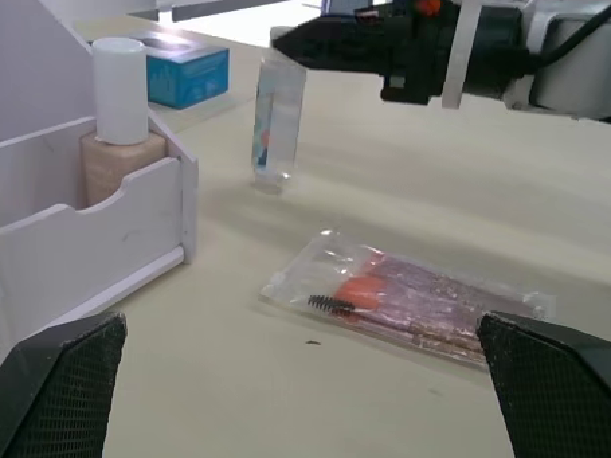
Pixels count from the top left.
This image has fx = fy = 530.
the white cap at pixel <118, 57> end-to-end length: 5 cm
range to the white cap at pixel <118, 57>: 24 cm
